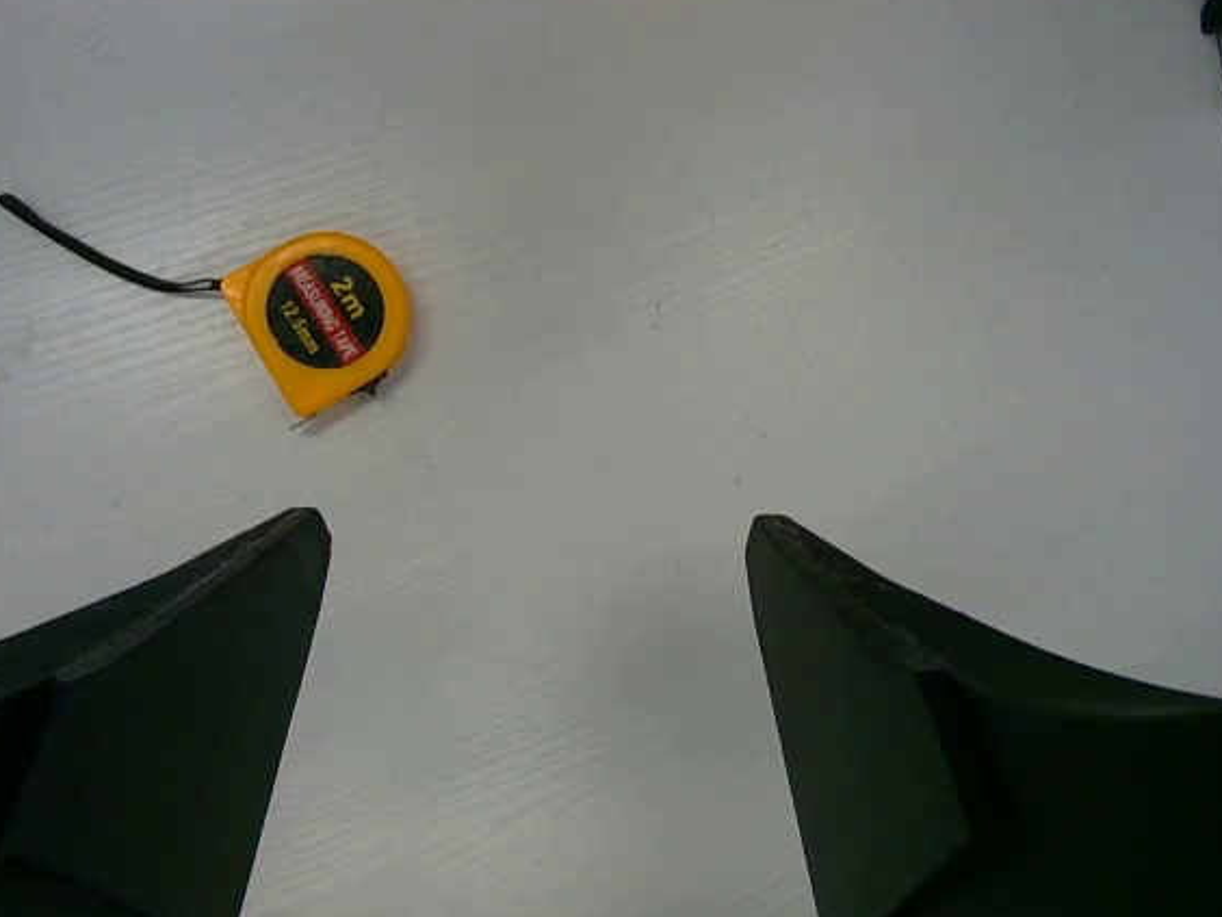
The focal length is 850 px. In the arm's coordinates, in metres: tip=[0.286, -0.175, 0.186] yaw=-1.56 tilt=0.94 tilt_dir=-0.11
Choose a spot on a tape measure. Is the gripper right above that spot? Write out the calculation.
Tape measure: pixel (323, 311)
Spot straight below the gripper: (481, 500)
Gap right in the picture ≈ -0.056 m
Gap up in the picture ≈ 0.065 m
Picture right, in the arm's axes = (cos(yaw), sin(yaw)) = (cos(-1.56), sin(-1.56)) = (0.011, -1.000)
Picture up, in the arm's axes = (-sin(yaw), cos(yaw)) = (1.000, 0.011)
Move = gap right · picture right + gap up · picture up = -0.056 · (0.011, -1.000) + 0.065 · (1.000, 0.011) = (0.064, 0.057) m
Goal = tip + move = (0.286, -0.175) + (0.064, 0.057) = (0.350, -0.118) m
Length of the move = √(0.064² + 0.057²) = 0.086 m
Lined up (within 0.02 m)? 0.086 ≥ 0.02, so no
